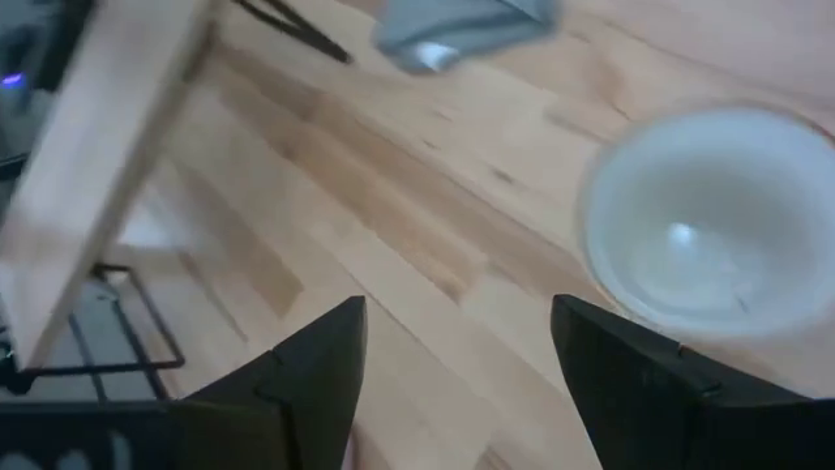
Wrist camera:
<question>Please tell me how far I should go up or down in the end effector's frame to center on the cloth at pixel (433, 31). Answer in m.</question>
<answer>up: 0.09 m</answer>
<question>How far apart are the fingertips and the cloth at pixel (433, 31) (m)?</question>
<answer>0.33 m</answer>
